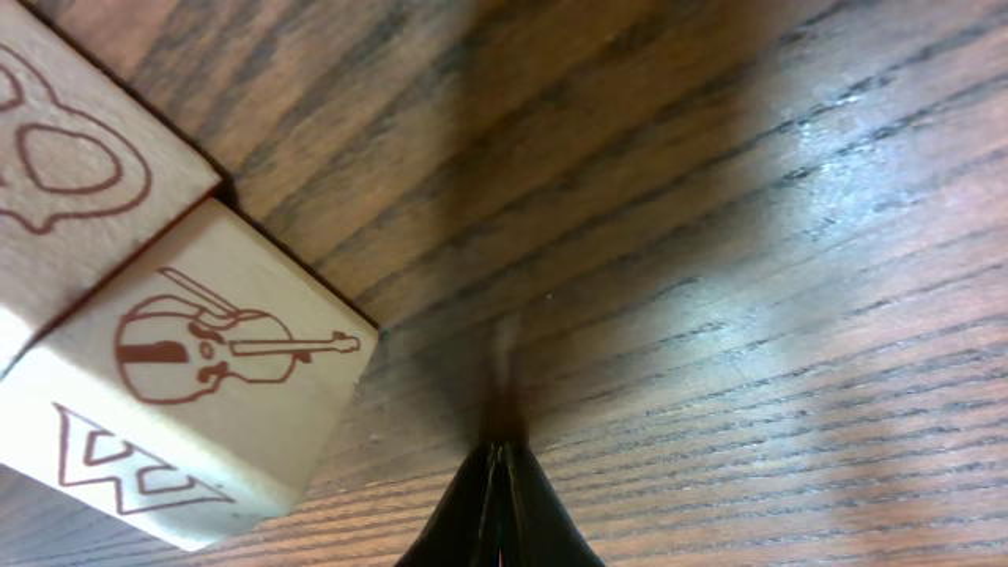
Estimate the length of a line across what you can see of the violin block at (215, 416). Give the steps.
True size ≈ 3.2 cm
Edges: (82, 307), (303, 489)
Size in pixels = √((303 − 82)² + (489 − 307)²) = 286 px
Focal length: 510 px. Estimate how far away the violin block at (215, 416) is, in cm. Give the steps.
Distance from the camera = focal length × true size / size in pixels = 510 × 3.2 / 286 = 5.7 cm
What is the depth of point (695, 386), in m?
0.08
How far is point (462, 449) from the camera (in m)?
0.10
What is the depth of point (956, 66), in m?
0.05
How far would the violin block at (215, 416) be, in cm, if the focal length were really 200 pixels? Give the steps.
Distance from the camera = focal length × true size / size in pixels = 200 × 3.2 / 286 = 2.2 cm
